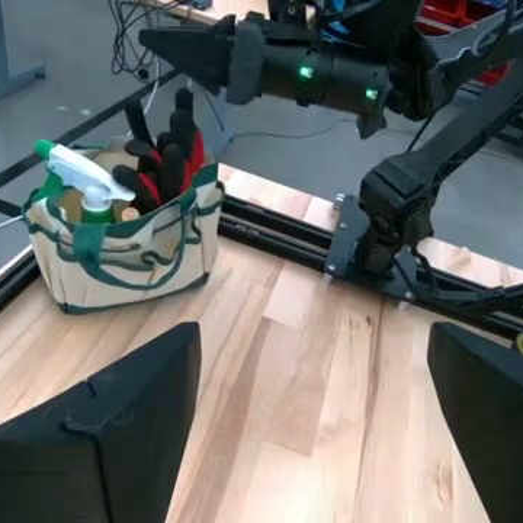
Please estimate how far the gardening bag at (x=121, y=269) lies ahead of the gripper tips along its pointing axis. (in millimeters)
311 mm
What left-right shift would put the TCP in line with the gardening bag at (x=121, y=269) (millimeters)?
left 156 mm
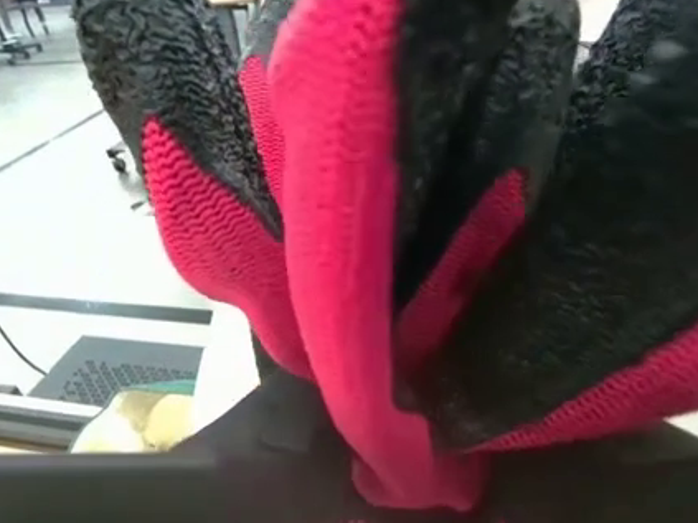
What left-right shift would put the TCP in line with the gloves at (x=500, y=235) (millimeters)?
right 6 mm
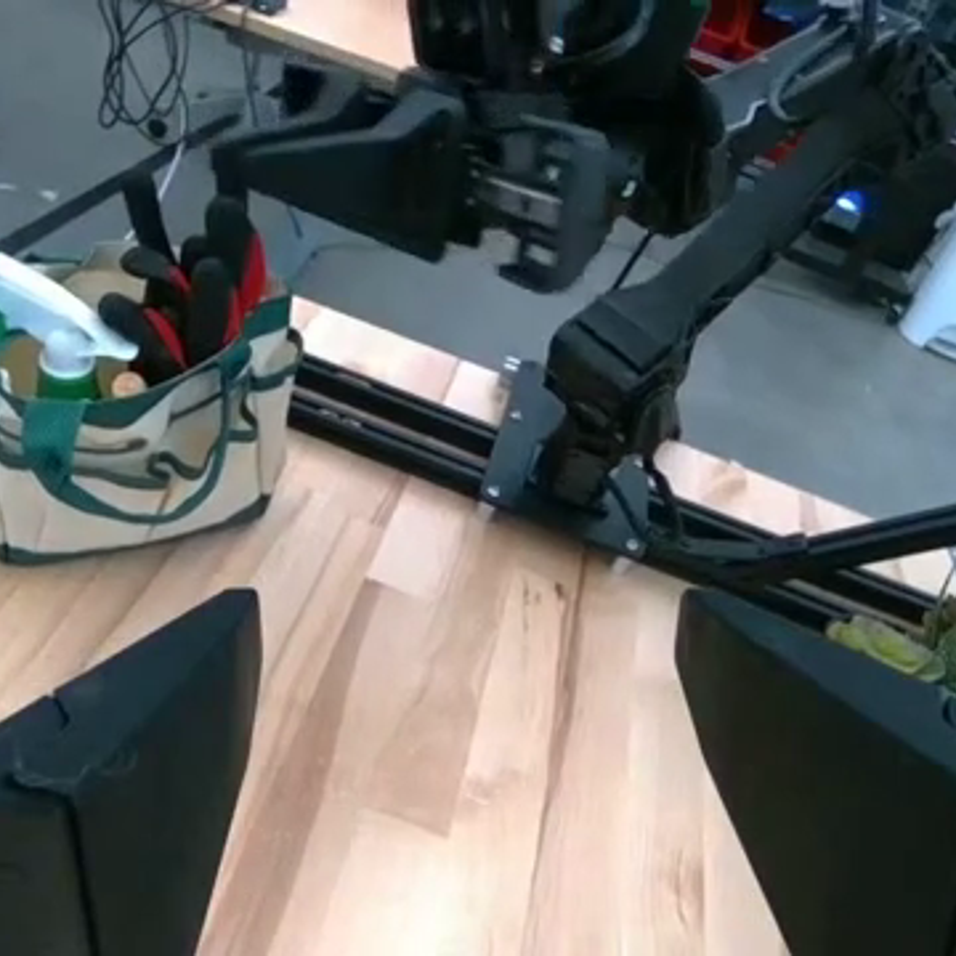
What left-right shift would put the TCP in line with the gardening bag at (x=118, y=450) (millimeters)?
left 154 mm
